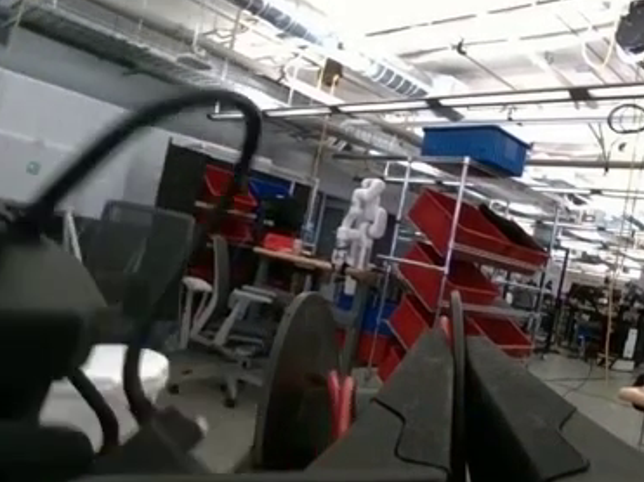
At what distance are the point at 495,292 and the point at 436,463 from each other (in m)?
3.567

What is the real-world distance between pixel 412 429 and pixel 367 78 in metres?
5.495

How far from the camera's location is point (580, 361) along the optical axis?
527.9 centimetres

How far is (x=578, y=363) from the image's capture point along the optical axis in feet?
17.301

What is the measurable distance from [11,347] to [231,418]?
125.98 inches

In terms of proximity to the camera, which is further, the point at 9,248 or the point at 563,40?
the point at 563,40

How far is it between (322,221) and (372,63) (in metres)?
1.459

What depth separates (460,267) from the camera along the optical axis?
3.293 metres

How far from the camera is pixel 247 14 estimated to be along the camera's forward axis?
15.943 ft

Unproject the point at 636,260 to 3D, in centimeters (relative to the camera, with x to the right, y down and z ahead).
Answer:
(297.8, 18.4, 494.7)

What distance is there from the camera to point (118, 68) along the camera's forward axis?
16.939ft

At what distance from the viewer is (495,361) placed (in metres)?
0.086

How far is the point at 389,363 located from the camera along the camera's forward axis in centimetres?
335.0

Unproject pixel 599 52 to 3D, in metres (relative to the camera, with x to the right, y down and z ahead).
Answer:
(2.111, -1.437, 4.046)

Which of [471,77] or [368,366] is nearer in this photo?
[368,366]

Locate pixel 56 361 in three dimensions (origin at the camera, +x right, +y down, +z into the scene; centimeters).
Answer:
(-8.8, 4.1, 20.3)

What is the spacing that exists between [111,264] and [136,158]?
6.123 feet

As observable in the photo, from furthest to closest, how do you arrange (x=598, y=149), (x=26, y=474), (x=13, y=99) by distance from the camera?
(x=598, y=149) > (x=13, y=99) > (x=26, y=474)

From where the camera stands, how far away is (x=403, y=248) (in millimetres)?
3381

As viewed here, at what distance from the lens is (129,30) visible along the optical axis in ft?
16.134

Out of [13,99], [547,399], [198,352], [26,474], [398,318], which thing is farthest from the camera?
[13,99]

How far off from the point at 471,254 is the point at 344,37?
2491 mm

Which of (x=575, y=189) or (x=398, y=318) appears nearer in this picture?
(x=398, y=318)
